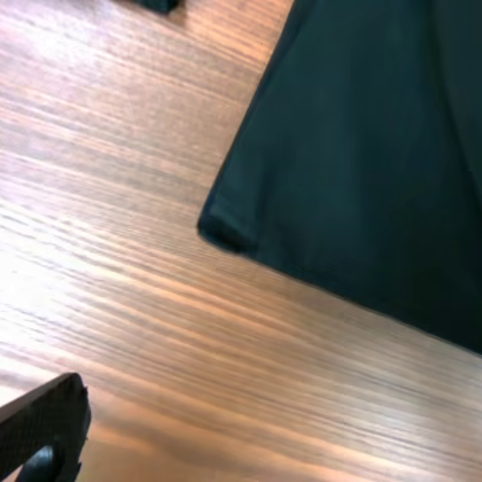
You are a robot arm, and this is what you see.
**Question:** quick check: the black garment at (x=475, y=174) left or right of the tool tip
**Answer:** Hmm, right.

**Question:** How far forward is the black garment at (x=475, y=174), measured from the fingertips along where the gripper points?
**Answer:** Still 18.9 cm.

